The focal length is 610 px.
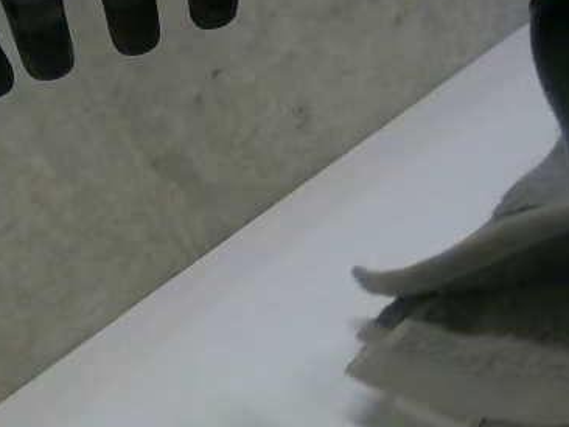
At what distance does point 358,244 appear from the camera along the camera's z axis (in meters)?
0.510

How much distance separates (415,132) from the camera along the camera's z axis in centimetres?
73.4

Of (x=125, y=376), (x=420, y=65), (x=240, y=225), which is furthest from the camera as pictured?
(x=420, y=65)

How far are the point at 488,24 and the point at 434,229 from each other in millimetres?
575

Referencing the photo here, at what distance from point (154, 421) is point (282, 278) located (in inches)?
6.76

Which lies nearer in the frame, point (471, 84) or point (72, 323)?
point (72, 323)

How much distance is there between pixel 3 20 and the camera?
0.595m

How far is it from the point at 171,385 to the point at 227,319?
0.273 feet

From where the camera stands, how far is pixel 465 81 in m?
0.840

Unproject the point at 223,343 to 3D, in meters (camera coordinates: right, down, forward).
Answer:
(-0.047, 0.100, 0.461)

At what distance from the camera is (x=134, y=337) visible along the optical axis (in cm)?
56.5

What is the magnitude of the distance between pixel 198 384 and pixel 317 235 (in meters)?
0.205

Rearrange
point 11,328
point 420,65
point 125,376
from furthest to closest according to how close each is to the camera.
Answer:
point 420,65, point 11,328, point 125,376

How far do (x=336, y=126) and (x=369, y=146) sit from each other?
0.170ft

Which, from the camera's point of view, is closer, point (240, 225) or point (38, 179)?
point (38, 179)

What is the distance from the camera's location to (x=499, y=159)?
0.540 m

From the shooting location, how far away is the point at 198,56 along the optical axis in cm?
70.3

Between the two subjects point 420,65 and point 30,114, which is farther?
point 420,65

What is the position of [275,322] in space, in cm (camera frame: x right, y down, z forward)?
(-0.7, 8.1, 45.2)

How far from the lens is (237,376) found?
1.333 feet

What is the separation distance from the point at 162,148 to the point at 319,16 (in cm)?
27.1

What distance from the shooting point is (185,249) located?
689 millimetres

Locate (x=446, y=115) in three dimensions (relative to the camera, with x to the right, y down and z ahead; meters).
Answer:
(0.186, -0.112, 0.731)
